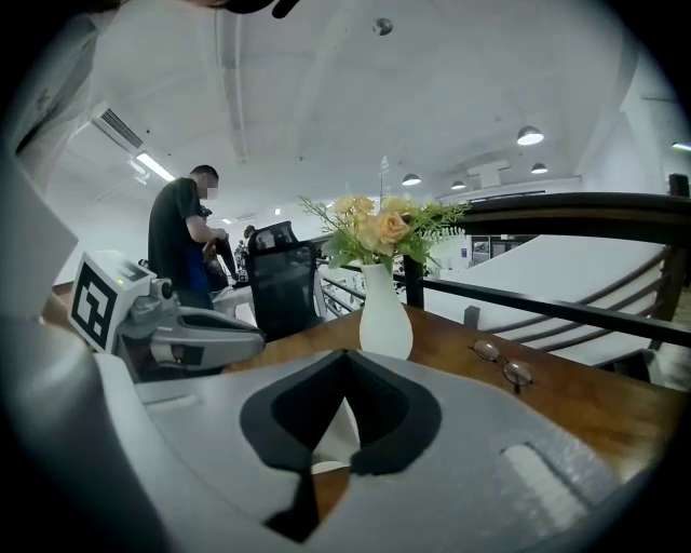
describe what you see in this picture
a wide-angle view over a gripper shows a wooden table with a white vase of peach and yellow flowers and a pair of glasses, with another gripper-like device with a black and white marker on the left and a person standing behind in a bright indoor space.
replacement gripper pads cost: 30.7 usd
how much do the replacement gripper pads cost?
30.7 usd
Distance of pixel (206, 337) from the lens, in m? Round it. Tell me briefly.
The camera sees pixel (206, 337) at a depth of 0.1 metres.
whats closer to the camera pixel (379, 148) or pixel (295, 137)
Answer in a sentence.
Between pixel (379, 148) and pixel (295, 137), the one that comes first in depth is pixel (295, 137).
distance from camera to the flower vase seen at (385, 314), in m? Round it. Answer in a sentence.
The estimated depth of the flower vase seen at (385, 314) from the camera is 0.3 metres.
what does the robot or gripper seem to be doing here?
it looks like a gripper is being moved up to the things on a wooden table, maybe to pick one up.
Looking at this photo, what's the depth of pixel (481, 166), in m? Round it. Tell me briefly.
The picture puts pixel (481, 166) at a depth of 3.6 metres.
